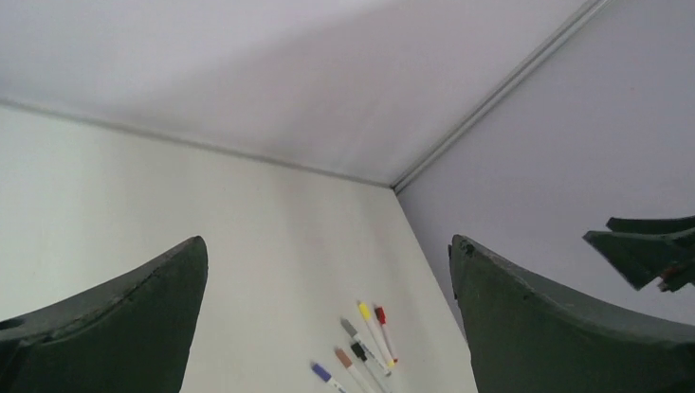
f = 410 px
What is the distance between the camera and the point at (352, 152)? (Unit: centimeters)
99.5 centimeters.
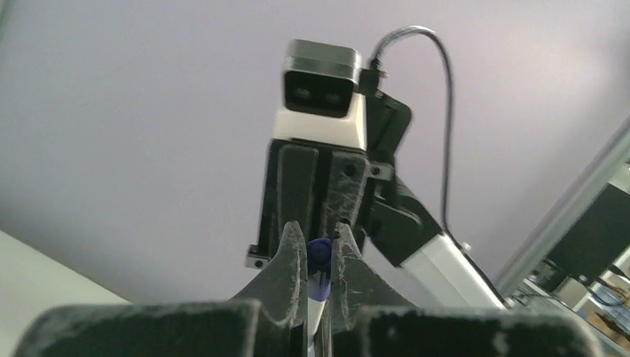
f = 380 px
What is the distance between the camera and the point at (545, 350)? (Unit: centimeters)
3.1 centimeters.
